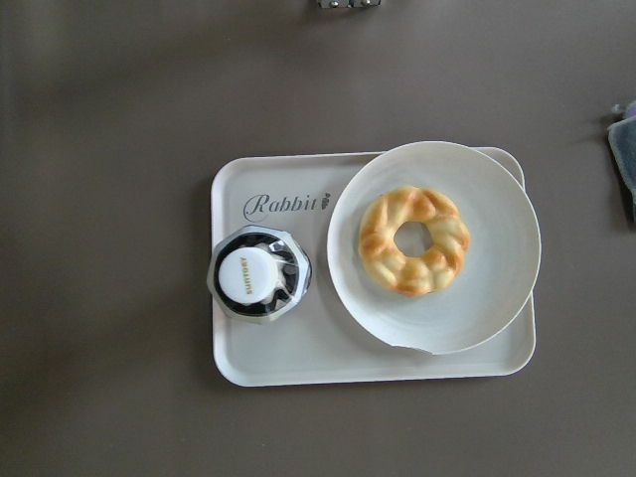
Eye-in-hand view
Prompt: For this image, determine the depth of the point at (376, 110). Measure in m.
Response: 0.469 meters

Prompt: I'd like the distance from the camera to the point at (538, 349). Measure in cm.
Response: 44.9 centimeters

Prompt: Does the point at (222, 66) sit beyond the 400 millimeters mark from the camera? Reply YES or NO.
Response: YES

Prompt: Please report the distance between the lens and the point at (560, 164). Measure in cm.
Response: 46.3 centimeters

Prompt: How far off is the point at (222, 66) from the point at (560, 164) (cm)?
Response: 35.9 centimeters

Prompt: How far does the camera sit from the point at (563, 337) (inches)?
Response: 17.7 inches

